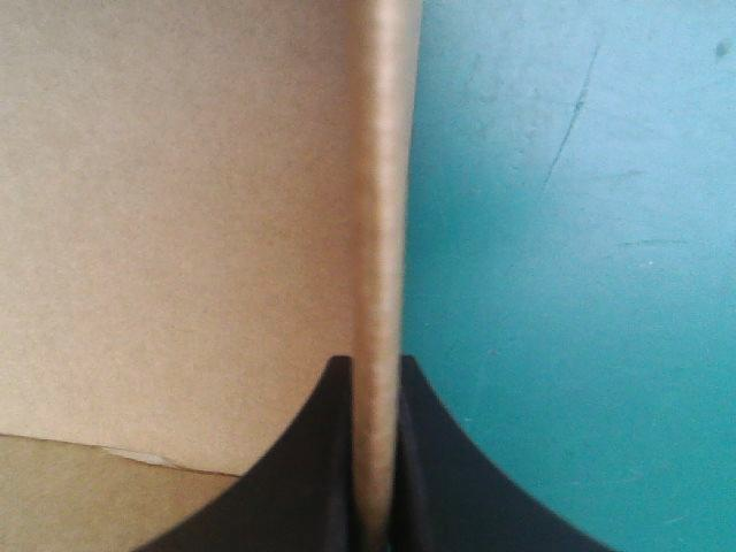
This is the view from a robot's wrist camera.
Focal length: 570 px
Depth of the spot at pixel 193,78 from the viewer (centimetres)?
15.8 centimetres
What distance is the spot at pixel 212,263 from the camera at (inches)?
6.9 inches
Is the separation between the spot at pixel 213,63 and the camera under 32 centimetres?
yes
